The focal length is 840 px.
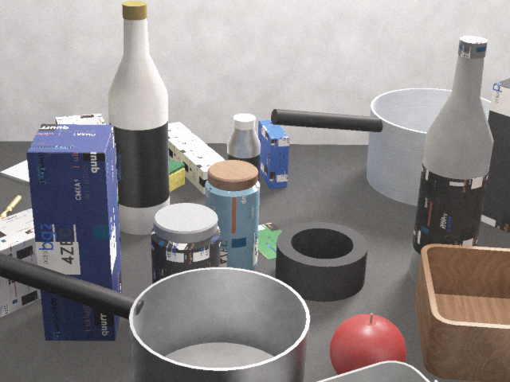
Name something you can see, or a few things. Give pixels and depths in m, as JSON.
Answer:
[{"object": "bottle", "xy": [455, 161], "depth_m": 0.947}]

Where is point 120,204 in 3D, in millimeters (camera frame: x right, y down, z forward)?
(-177, 18, 1117)

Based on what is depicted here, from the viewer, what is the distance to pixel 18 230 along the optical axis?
0.96 meters

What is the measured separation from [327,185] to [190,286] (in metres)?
0.46

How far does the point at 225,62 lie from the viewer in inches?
62.62

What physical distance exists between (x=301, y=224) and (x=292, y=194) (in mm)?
190

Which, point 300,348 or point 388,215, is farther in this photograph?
point 388,215

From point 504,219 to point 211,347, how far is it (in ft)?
1.58

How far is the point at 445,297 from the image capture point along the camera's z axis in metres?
1.00

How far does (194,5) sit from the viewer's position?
1.54 m

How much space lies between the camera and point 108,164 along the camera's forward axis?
84.5 cm

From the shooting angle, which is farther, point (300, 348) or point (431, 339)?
point (431, 339)

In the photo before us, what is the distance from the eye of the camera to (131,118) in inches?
41.51

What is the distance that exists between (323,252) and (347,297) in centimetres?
8.8

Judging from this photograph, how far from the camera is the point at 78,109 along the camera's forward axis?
5.318 ft

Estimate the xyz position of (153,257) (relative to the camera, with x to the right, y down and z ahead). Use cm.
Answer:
(-11.3, 7.4, 93.6)

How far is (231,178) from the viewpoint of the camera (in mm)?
978

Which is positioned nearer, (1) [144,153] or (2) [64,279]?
(2) [64,279]
